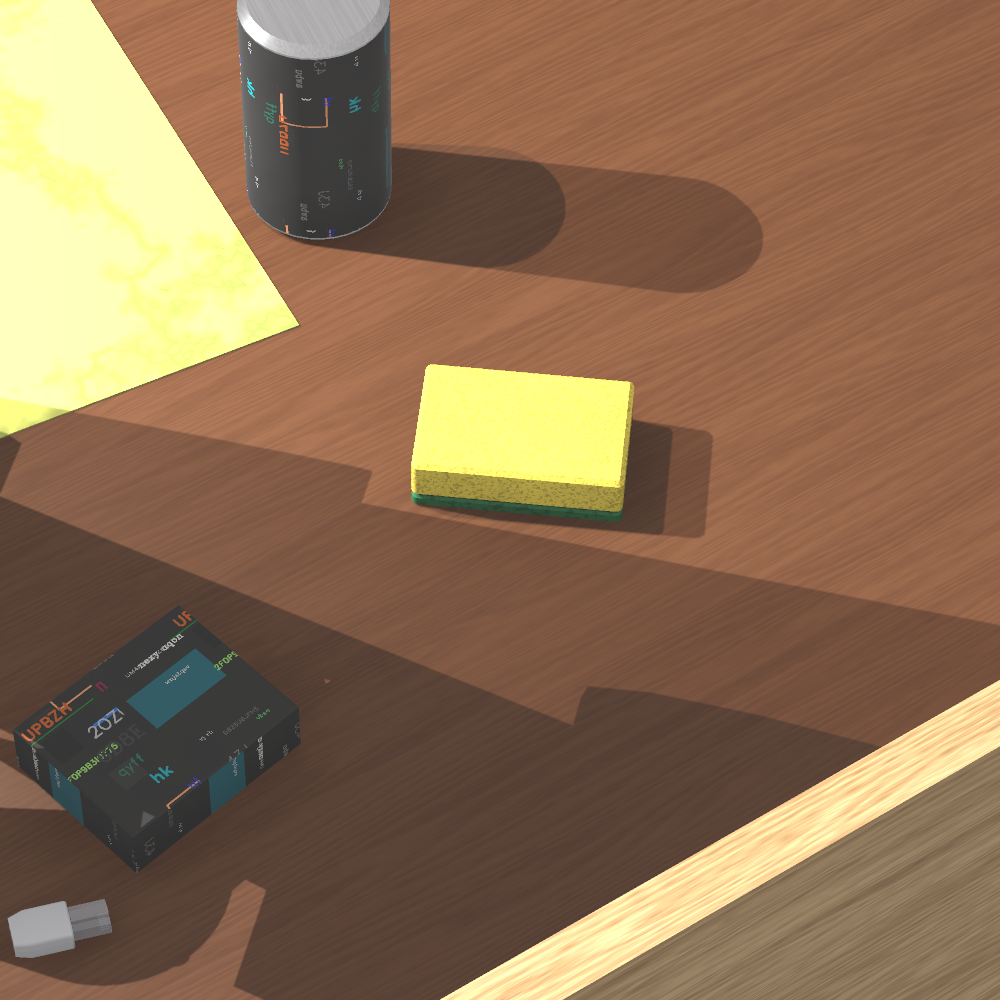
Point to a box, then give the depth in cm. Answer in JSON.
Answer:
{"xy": [157, 737], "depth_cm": 144.4}

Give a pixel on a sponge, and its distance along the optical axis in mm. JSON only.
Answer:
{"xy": [522, 443], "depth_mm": 1541}

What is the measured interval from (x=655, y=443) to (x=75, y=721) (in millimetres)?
291

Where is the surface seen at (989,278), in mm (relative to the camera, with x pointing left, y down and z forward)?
(-220, -100, 1639)

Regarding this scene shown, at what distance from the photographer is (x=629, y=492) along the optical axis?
61.40 inches

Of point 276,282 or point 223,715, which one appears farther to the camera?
point 276,282

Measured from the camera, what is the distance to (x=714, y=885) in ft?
3.635

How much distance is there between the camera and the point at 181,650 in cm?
147.0

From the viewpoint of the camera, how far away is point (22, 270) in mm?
1632

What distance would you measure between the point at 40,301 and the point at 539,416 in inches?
9.36

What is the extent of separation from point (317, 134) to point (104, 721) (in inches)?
11.61

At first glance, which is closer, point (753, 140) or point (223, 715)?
point (223, 715)

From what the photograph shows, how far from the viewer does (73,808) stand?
4.745ft

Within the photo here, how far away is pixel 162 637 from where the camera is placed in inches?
58.04

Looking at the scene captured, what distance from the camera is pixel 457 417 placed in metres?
1.549

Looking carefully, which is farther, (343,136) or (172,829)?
(343,136)

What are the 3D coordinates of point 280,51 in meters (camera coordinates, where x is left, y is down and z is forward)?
(0.094, -0.191, 1.554)

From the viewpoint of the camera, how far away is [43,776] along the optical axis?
57.11 inches

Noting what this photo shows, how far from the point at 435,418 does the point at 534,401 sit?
0.142 feet
